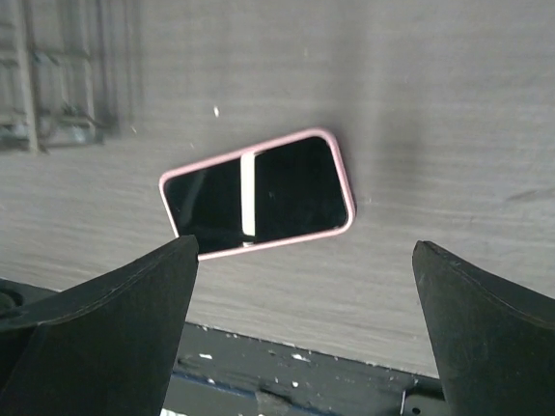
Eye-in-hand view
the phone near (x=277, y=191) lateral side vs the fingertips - Left
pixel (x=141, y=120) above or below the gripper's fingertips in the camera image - Above
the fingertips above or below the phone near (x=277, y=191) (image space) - Below
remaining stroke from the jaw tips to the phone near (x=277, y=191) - 10.4 centimetres
